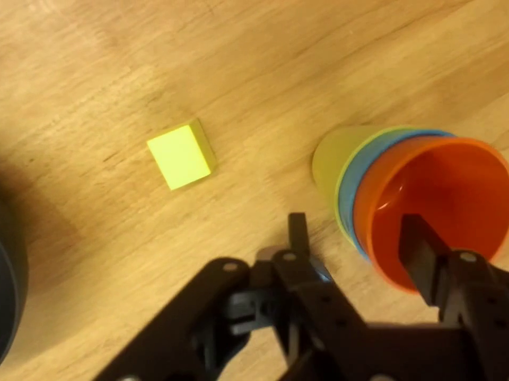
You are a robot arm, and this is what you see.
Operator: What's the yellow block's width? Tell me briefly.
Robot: Best guess: 3.5 cm.
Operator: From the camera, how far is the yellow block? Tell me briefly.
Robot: 24.0 cm.
